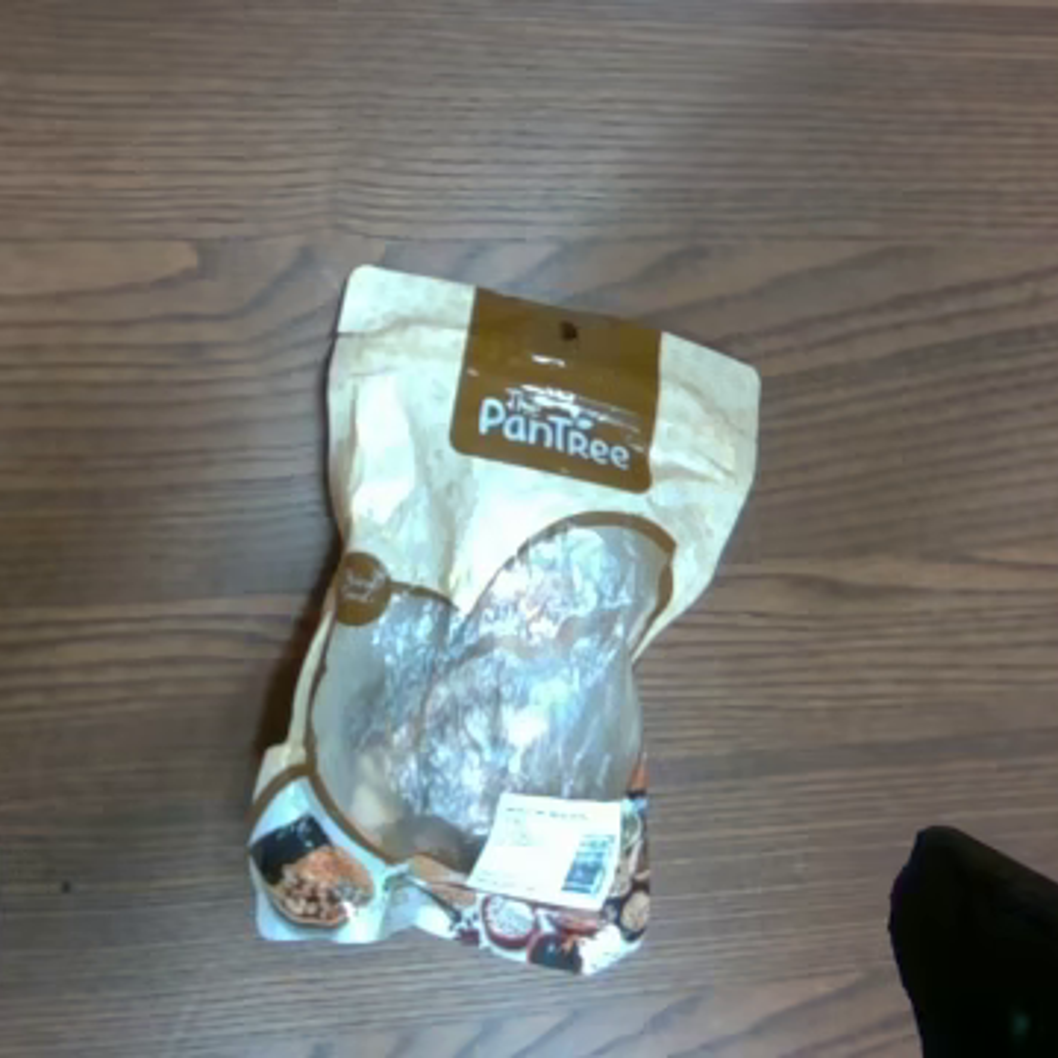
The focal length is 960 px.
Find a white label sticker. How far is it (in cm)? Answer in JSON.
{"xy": [545, 862], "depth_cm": 31.1}
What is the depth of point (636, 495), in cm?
31.6
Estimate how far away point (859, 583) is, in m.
0.368
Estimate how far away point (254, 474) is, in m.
0.332
